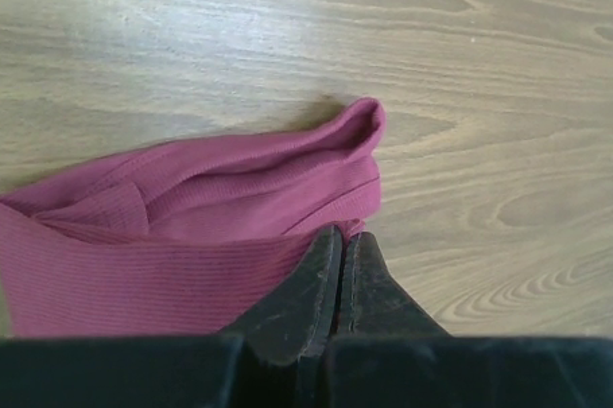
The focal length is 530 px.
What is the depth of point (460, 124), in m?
0.340
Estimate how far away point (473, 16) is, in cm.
32.4
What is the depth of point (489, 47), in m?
0.340
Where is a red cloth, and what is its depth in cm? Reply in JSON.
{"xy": [262, 191], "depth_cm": 25.0}
